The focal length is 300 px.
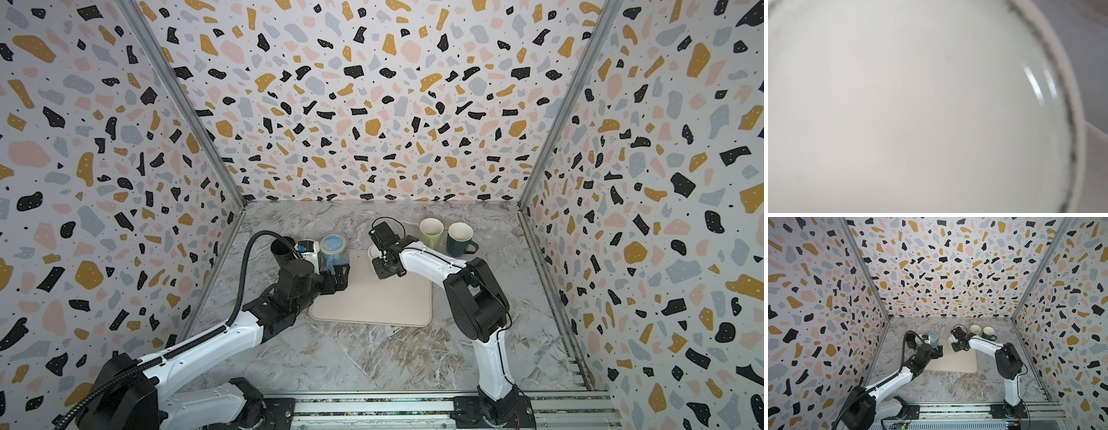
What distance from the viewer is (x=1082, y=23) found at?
0.520 ft

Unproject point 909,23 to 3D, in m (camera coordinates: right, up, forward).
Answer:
(-0.006, 0.014, 0.058)

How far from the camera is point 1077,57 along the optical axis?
157 mm

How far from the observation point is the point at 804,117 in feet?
0.175

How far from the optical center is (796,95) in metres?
0.053

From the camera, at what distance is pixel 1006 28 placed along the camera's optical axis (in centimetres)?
6.1

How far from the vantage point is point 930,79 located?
58 mm

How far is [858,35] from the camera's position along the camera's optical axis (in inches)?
2.21

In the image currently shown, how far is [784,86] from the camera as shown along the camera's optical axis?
0.053 m

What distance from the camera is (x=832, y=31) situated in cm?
5.5
